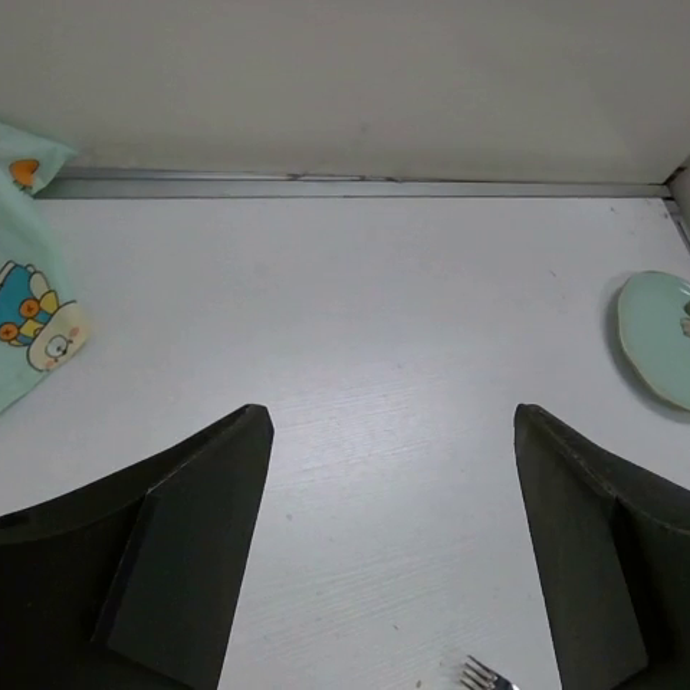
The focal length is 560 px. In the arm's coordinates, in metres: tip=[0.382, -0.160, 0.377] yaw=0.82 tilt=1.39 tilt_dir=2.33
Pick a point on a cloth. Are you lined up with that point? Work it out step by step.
Cloth: at (19, 324)
Spot straight below the gripper: (249, 574)
Gap right in the image ~ -0.211 m
Gap up in the image ~ 0.181 m
Image right, in the arm's axes = (cos(yaw), sin(yaw)) = (cos(0.82), sin(0.82)) = (0.682, 0.731)
Image up, in the arm's axes = (-sin(yaw), cos(yaw)) = (-0.731, 0.682)
Move = gap right * image right + gap up * image up = -0.211 * (0.682, 0.731) + 0.181 * (-0.731, 0.682) = (-0.276, -0.031) m
Goal = tip + move = (0.382, -0.160) + (-0.276, -0.031) = (0.106, -0.191) m
Length of the move = sqrt((-0.276)**2 + (-0.031)**2) = 0.278 m
Lined up (within 0.02 m)? 0.278 >= 0.02, so no
